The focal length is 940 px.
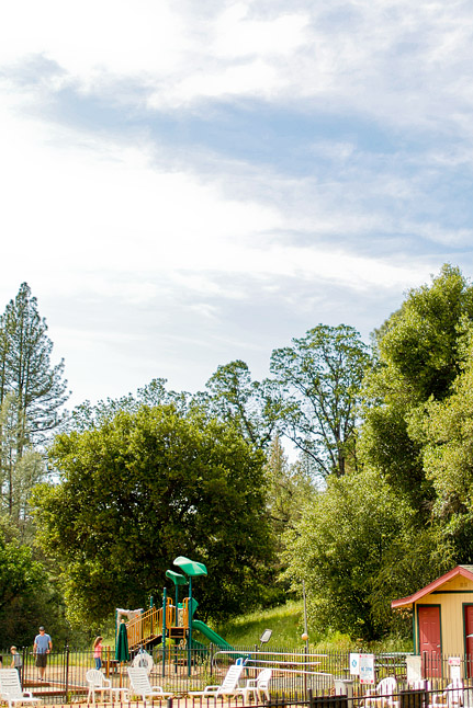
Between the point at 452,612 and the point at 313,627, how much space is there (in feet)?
40.9

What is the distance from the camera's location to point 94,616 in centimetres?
4014

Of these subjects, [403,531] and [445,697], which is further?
[403,531]

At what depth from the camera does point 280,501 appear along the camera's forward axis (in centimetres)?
6018

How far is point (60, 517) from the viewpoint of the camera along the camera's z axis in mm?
40518

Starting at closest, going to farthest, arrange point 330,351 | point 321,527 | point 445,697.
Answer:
point 445,697, point 321,527, point 330,351

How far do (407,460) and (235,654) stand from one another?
13531 mm

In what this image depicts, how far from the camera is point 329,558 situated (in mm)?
35837

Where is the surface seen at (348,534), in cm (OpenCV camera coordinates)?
(427, 688, 3588)

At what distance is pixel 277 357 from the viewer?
193ft

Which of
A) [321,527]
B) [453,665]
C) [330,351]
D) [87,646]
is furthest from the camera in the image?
[330,351]

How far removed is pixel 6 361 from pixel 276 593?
81.9ft

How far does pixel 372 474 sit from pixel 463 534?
192 inches

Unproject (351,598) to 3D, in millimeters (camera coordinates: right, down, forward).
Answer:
(4310, 9162, 35241)

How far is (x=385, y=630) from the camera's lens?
34808 mm

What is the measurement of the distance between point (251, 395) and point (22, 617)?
2088 cm

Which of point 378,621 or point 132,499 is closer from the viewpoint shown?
point 378,621

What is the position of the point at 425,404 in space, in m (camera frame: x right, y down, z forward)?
(7.46, 2.02, 37.00)

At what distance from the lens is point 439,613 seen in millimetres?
26714

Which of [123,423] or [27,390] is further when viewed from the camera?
[27,390]

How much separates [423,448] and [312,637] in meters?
9.12

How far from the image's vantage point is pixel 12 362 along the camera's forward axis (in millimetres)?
62953

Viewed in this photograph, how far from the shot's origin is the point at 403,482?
3953 centimetres
